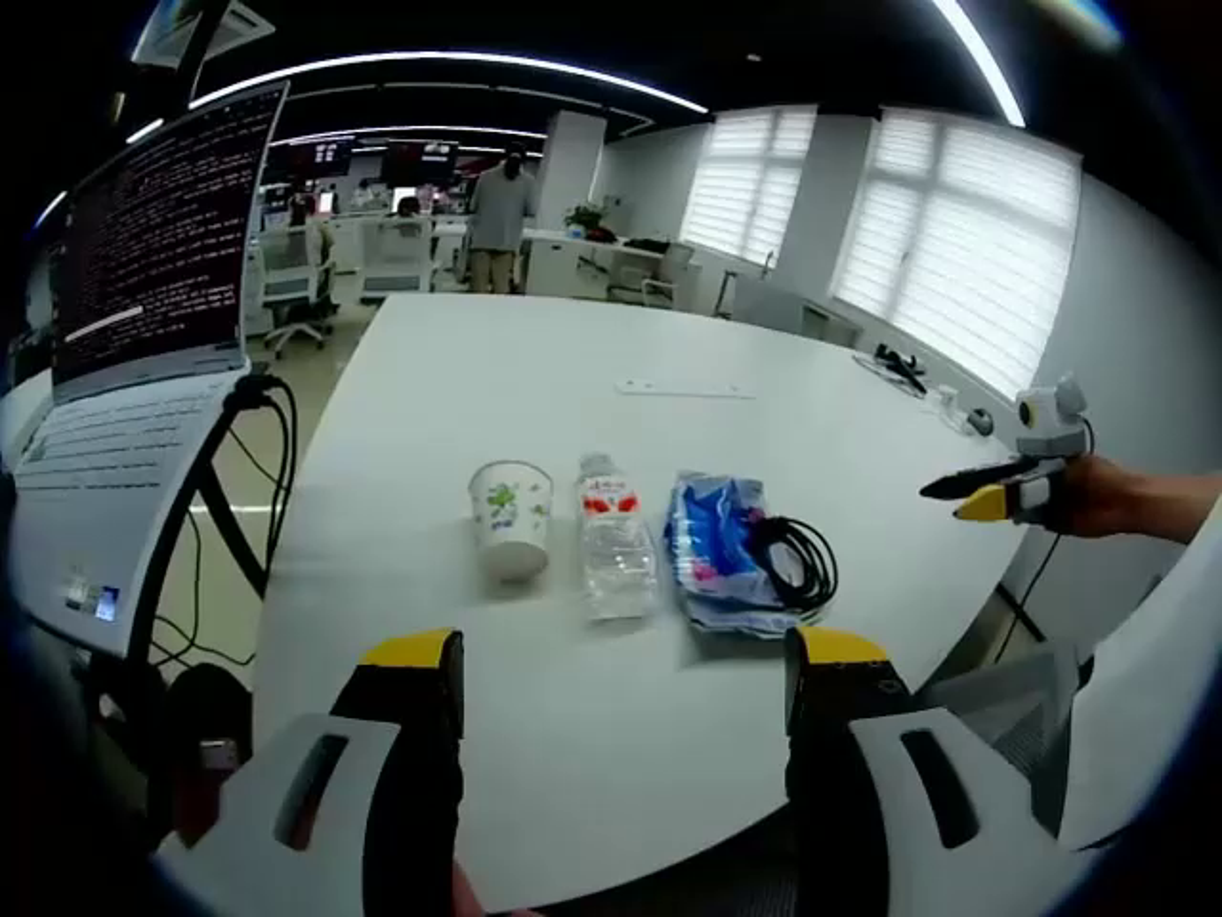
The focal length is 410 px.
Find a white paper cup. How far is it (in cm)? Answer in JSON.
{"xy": [510, 491], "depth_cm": 30.7}
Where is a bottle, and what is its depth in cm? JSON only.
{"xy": [617, 545], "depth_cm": 31.4}
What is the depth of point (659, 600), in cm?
32.8
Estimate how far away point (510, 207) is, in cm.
238.7
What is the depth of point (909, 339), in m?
2.161
